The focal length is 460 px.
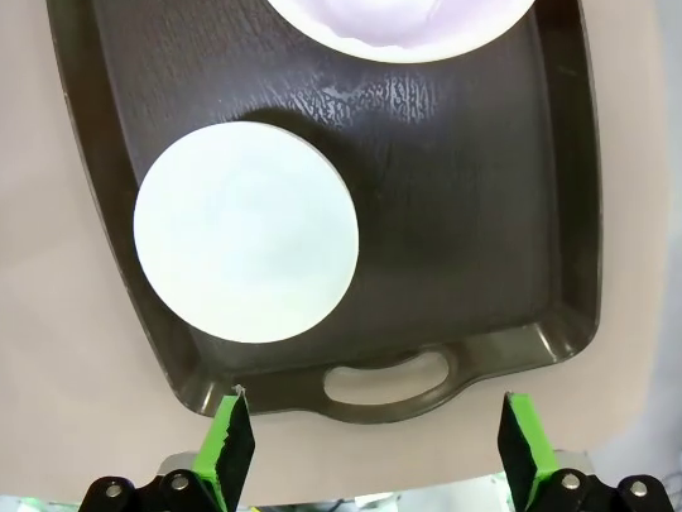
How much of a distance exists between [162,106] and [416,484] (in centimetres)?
34.8

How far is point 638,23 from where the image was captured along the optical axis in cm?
21.4

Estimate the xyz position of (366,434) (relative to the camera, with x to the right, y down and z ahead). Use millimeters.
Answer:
(19, 137, 335)

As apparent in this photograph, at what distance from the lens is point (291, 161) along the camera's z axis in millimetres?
201

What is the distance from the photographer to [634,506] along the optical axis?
73mm

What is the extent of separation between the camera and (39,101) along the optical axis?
246mm

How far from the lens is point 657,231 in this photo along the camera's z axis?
0.263 meters

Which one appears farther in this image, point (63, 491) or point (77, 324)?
point (63, 491)

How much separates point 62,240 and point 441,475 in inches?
13.80

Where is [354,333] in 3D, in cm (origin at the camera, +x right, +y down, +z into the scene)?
(0.8, 5.0, 29.7)

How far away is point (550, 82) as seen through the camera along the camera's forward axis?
230 millimetres

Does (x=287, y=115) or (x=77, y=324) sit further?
(x=77, y=324)

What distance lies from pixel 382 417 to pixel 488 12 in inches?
9.38

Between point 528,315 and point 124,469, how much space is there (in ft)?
1.235

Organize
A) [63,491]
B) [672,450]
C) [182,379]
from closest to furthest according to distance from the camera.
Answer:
1. [182,379]
2. [63,491]
3. [672,450]

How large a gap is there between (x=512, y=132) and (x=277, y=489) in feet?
1.109

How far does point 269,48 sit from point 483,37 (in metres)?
0.141

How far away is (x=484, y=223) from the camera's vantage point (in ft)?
0.871

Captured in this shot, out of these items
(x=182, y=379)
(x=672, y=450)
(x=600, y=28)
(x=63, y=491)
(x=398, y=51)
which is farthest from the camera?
(x=672, y=450)

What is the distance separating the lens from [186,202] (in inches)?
8.30

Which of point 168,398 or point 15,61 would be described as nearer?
point 15,61

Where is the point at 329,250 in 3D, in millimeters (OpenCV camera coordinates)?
(-6, -2, 217)

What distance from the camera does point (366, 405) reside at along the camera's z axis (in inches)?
11.54
